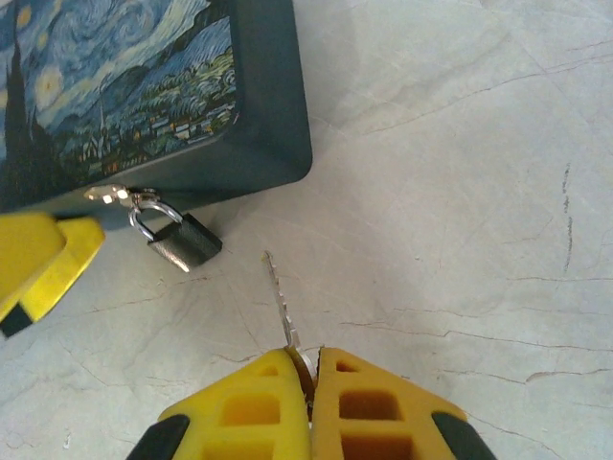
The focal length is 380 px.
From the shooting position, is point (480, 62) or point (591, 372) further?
point (480, 62)

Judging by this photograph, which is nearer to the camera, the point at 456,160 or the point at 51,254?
the point at 51,254

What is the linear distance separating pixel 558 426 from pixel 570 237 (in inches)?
2.96

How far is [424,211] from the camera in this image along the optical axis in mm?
178

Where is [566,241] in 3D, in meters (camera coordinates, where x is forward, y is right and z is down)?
(0.153, 0.109, 0.004)

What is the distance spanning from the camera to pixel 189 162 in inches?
6.18

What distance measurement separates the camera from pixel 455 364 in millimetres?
164

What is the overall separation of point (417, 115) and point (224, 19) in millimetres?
99

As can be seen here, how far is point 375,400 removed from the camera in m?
0.07

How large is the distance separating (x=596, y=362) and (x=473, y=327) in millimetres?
44

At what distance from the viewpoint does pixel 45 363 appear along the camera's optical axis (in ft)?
0.91

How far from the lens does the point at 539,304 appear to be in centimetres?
15.4

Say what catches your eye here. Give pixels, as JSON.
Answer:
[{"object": "key", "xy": [280, 300]}]

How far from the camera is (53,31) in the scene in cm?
19.4

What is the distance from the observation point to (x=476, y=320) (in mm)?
163

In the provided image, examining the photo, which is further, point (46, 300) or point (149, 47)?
point (46, 300)

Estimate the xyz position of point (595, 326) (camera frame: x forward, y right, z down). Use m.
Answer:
(0.146, 0.115, 0.037)

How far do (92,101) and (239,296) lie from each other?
0.403ft
